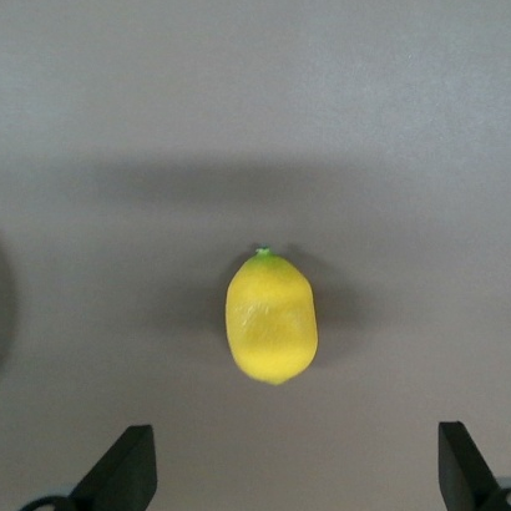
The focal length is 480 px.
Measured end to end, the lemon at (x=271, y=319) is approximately 3.6 in.
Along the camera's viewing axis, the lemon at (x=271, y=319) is 11.9 in out.
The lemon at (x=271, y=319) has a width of 2.4 in.
